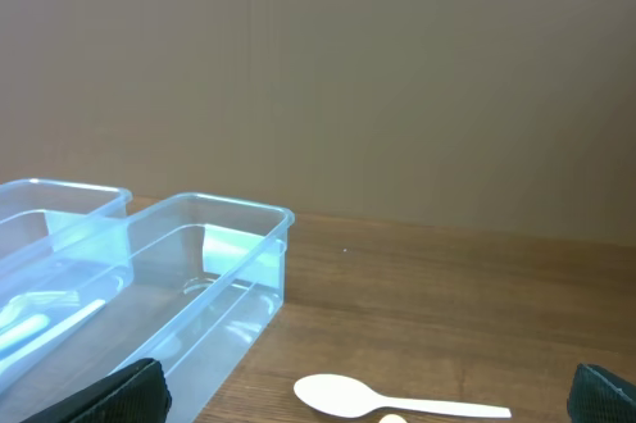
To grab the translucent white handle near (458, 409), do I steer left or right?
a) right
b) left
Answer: a
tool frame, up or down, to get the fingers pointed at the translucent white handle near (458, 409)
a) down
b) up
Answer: a
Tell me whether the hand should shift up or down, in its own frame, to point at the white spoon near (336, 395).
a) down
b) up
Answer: a
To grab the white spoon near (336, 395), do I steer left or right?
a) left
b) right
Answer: a
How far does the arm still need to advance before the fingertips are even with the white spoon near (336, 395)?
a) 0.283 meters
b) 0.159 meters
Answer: b
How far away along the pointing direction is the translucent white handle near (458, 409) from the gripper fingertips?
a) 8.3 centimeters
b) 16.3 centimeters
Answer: b
